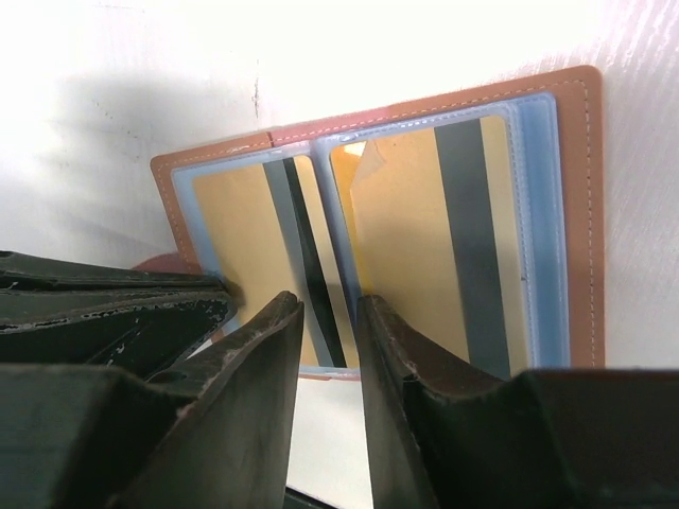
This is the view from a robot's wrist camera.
Point 173,220 vs point 369,381: is the first one nearer the camera?
(A) Yes
(B) No
Answer:
B
depth of point 612,125
(A) 7.3 centimeters
(B) 11.5 centimeters
Answer:
B
For this image, determine the depth of point 516,287.
(A) 13.6 centimeters
(B) 25.4 centimeters
(C) 47.5 centimeters
Answer:
A
Depth-wise, point 463,243 or point 42,188: which comes first?
(A) point 463,243
(B) point 42,188
Answer:
A
Estimate depth: point 338,97.
(A) 22.3 centimeters
(B) 14.0 centimeters
Answer:
B
